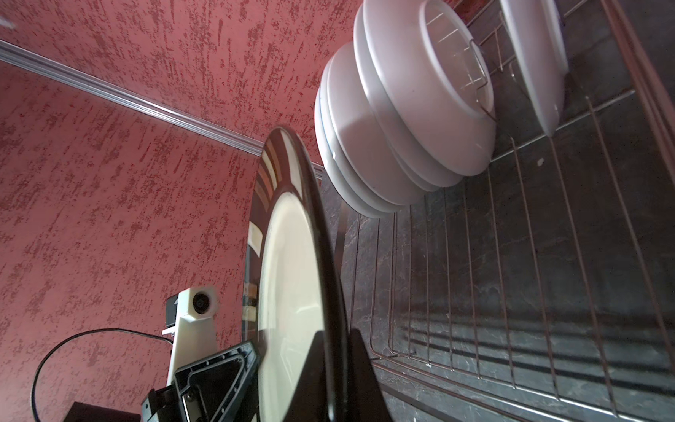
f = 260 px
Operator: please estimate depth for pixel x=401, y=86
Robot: 0.191 meters
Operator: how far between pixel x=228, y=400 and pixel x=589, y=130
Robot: 0.365 meters
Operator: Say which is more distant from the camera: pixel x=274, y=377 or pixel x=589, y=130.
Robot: Pixel x=589, y=130
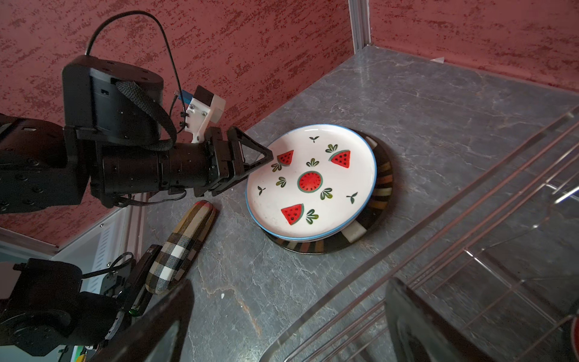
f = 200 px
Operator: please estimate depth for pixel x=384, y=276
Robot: 0.237 meters
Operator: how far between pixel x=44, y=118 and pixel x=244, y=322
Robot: 0.533 meters
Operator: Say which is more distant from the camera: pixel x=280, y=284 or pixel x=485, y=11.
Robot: Pixel x=485, y=11
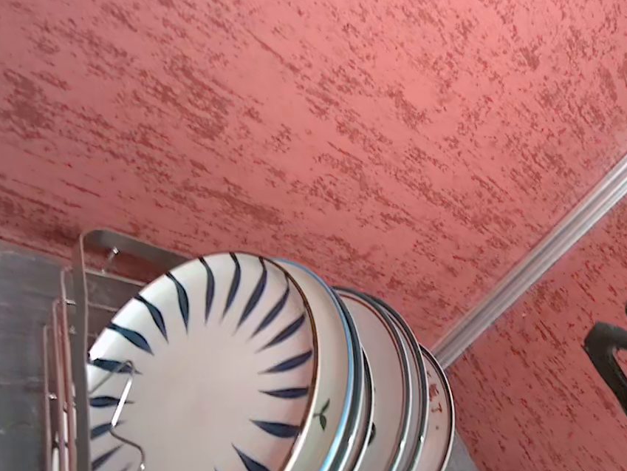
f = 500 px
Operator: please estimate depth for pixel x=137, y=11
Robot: 0.436 meters
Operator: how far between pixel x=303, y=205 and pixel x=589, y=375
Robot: 0.546 meters
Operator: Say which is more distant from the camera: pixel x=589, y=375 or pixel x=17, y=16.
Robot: Pixel x=589, y=375
